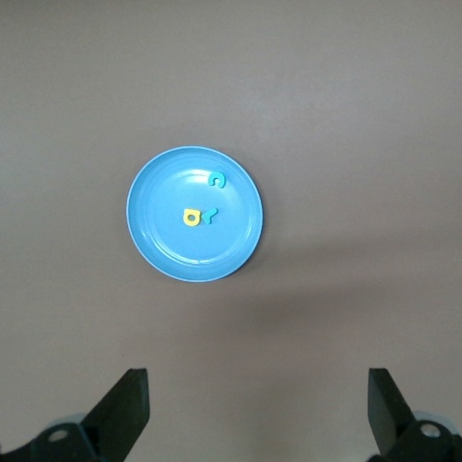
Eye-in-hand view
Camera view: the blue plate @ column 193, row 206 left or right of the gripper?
left
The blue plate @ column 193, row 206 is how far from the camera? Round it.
22 in
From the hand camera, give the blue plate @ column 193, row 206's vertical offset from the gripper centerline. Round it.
up by 3 in
